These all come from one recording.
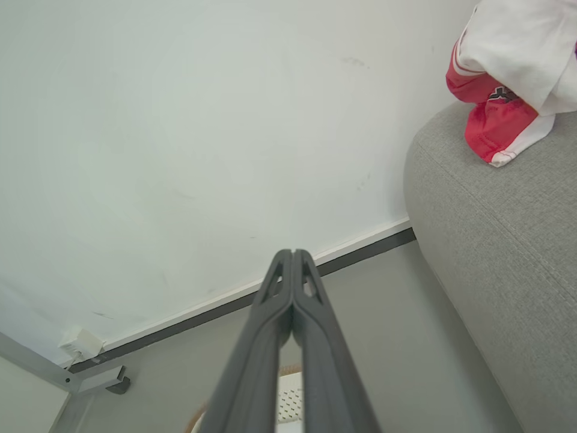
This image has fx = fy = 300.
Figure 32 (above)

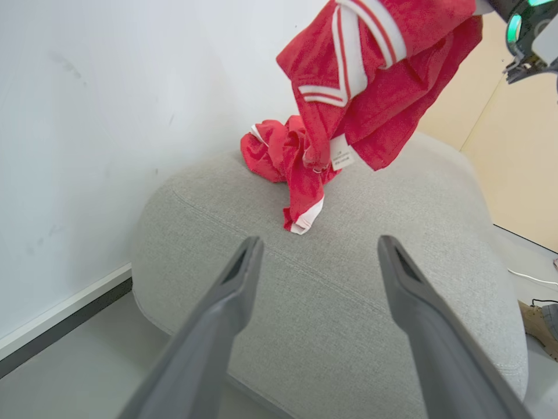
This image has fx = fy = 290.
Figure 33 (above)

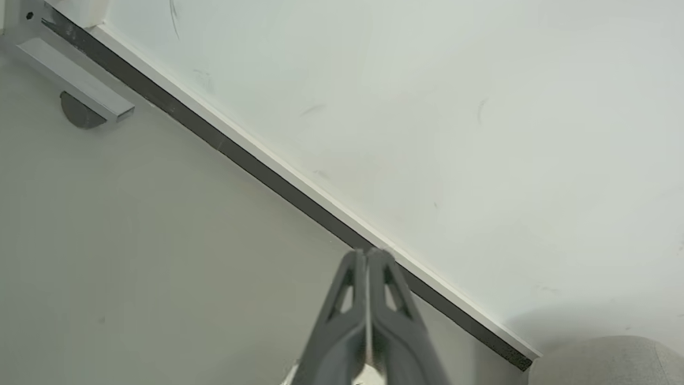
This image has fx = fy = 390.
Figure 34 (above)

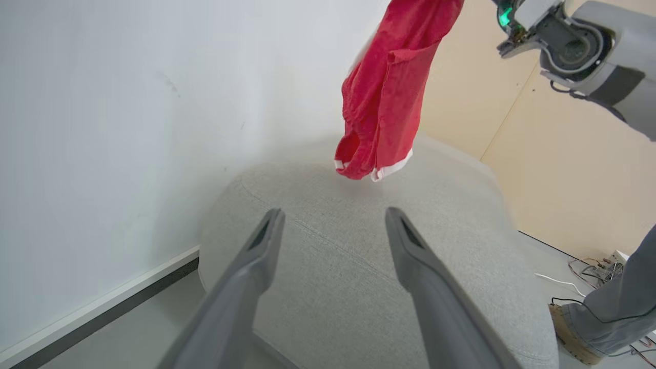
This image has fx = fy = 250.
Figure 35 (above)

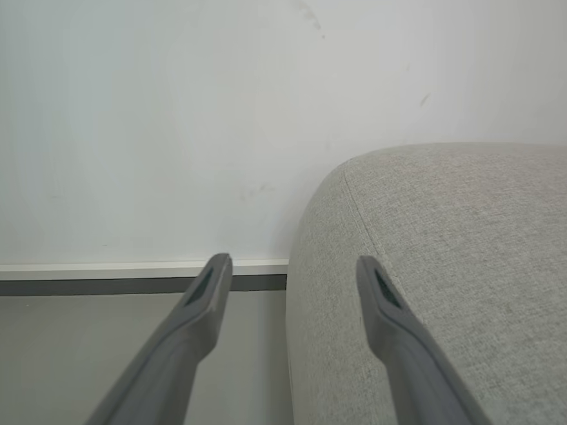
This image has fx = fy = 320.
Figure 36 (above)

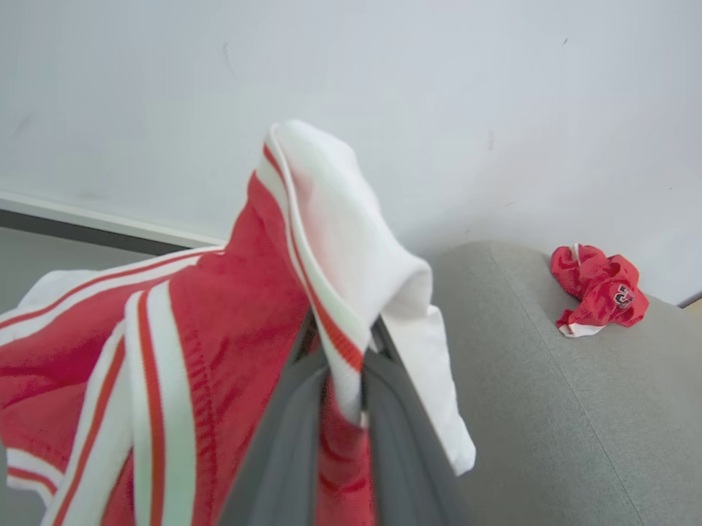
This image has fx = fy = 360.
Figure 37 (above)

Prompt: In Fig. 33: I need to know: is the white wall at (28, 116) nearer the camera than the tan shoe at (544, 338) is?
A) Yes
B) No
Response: A

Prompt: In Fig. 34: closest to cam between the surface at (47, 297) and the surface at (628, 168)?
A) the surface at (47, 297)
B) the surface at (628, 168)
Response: A

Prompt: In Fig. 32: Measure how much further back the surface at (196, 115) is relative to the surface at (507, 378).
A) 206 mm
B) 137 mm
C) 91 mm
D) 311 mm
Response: D

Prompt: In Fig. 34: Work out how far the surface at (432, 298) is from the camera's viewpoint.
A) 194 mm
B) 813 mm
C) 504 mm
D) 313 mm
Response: B

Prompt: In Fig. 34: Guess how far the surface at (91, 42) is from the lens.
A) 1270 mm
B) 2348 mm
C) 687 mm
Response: C

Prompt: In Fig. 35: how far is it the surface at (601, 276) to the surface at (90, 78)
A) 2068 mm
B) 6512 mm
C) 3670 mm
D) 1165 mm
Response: A

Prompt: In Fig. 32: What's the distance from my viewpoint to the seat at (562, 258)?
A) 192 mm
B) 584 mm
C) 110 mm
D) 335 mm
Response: A

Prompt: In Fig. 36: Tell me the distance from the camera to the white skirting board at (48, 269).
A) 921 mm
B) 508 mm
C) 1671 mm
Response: B

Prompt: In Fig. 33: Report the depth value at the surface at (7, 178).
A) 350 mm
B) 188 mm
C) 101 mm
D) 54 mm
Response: A

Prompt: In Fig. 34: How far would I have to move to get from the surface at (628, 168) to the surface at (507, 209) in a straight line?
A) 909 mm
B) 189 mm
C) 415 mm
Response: B

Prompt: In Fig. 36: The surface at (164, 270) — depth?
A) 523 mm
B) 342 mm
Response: A

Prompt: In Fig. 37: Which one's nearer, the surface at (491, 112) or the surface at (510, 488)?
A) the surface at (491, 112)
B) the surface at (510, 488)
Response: B

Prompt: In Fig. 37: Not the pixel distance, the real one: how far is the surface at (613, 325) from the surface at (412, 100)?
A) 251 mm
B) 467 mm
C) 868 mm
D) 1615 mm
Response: B

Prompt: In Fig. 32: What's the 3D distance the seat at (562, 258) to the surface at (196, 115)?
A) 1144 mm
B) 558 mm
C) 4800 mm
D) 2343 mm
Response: B

